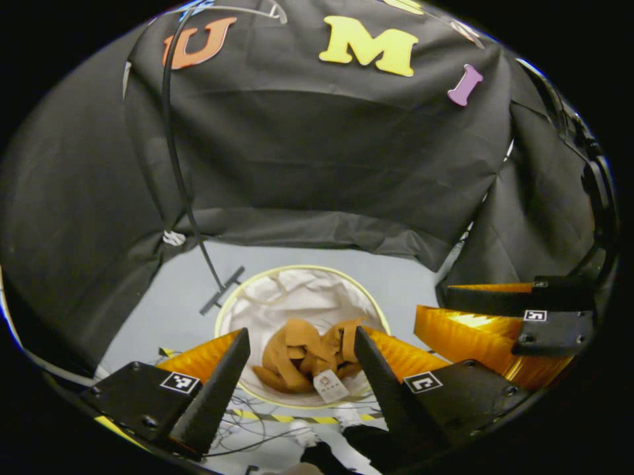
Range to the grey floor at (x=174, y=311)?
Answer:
approx. 76.9 cm
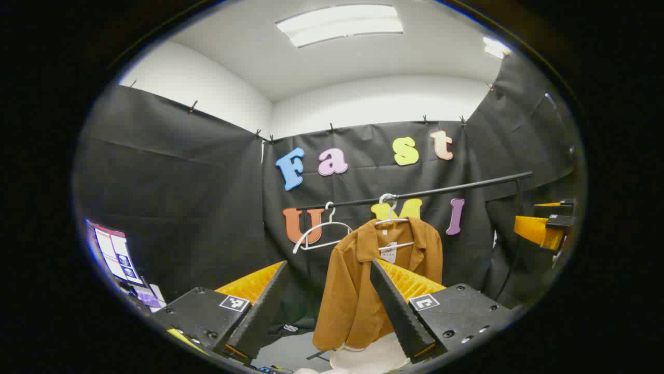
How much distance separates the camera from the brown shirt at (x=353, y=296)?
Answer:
approx. 40.5 cm
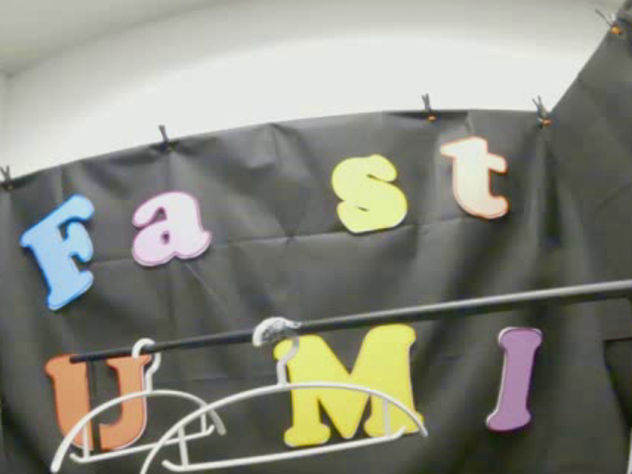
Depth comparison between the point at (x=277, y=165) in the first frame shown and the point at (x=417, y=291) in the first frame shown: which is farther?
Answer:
the point at (x=417, y=291) in the first frame shown
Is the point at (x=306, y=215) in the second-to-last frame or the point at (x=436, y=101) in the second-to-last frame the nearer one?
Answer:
the point at (x=306, y=215) in the second-to-last frame
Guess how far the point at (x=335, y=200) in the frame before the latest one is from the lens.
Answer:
approx. 108.6 cm
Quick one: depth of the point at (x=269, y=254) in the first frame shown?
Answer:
approx. 102.4 cm
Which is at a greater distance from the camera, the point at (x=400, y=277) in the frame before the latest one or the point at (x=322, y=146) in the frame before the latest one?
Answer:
the point at (x=322, y=146) in the frame before the latest one
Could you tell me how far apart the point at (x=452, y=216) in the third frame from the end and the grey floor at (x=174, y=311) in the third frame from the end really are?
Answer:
approx. 135.7 cm
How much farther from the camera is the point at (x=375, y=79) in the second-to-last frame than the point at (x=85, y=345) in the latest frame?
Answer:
56.8 cm
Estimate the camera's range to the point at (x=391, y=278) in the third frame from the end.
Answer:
approx. 95.8 cm
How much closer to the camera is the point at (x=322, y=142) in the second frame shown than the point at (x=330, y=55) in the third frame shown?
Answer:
62.5 cm
